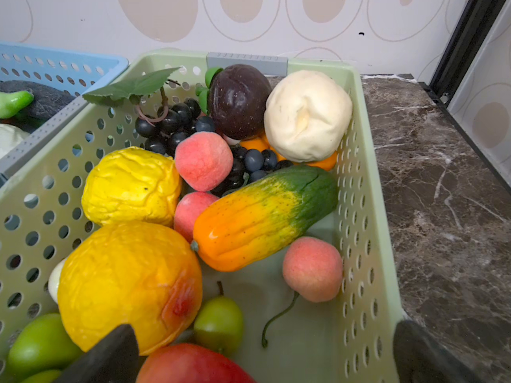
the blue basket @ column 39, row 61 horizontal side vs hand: Left.
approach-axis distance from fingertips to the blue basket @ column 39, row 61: 24 centimeters.
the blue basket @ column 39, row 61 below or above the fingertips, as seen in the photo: Above.
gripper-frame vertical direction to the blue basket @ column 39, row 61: Up.
